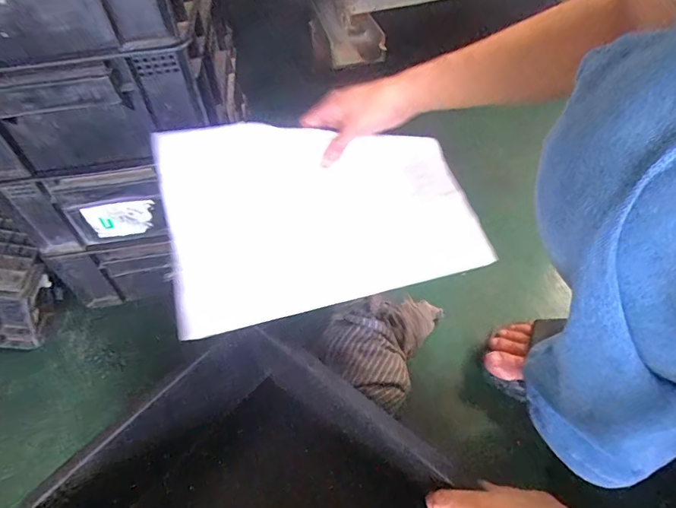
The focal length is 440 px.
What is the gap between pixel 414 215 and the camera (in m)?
0.458

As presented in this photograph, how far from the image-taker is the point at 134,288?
1.894ft

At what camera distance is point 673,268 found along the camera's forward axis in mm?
147

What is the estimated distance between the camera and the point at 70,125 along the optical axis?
1.320 ft

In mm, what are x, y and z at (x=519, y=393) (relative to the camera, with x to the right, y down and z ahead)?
(196, 150, 471)

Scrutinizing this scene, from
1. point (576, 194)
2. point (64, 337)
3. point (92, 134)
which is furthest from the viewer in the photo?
point (64, 337)

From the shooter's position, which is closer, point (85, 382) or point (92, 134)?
point (92, 134)

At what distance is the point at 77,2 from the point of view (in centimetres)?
33.9

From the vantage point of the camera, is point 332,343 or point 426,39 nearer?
point 332,343

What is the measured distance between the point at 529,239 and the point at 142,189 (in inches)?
21.32

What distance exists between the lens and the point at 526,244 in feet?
2.178

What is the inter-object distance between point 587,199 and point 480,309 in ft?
1.410

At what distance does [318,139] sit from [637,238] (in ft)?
1.186

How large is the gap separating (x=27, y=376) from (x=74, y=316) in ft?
0.284

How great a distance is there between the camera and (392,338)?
1.619 feet

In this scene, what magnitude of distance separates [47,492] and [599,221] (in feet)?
1.391

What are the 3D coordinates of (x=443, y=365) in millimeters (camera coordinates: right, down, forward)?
(124, 131, 515)

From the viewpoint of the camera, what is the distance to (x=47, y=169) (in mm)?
434

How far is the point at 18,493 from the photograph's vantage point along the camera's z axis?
45.1cm

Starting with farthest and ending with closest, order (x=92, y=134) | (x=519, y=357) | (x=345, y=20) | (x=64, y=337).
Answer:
(x=345, y=20)
(x=64, y=337)
(x=519, y=357)
(x=92, y=134)

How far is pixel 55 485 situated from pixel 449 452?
14.63 inches

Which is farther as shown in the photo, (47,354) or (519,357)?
(47,354)

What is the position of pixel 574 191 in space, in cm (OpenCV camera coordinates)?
(9.1, -2.4, 16.9)
